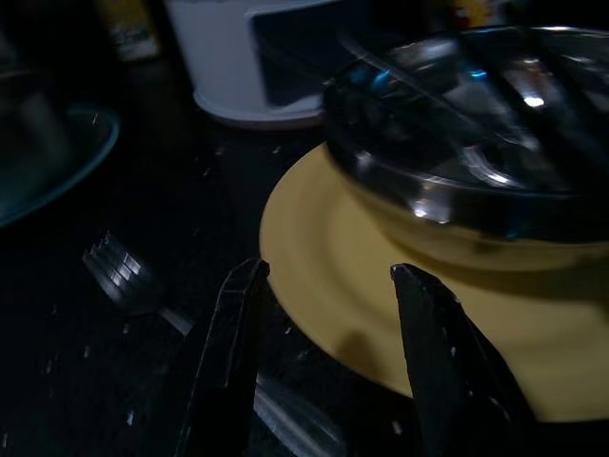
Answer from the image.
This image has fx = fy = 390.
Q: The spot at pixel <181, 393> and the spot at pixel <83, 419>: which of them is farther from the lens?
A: spot at pixel <83, 419>
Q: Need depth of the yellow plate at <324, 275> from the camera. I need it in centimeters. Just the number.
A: 18.7
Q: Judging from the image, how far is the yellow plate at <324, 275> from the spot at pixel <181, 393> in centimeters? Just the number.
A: 12.6
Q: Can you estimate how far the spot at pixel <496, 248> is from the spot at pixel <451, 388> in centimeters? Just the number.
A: 8.8
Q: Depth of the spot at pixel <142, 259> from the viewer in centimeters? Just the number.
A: 24.1
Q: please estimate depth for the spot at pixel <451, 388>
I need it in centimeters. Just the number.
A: 6.9
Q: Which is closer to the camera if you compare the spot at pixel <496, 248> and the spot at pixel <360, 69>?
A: spot at pixel <496, 248>
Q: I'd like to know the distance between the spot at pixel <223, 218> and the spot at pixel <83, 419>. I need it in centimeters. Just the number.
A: 13.7
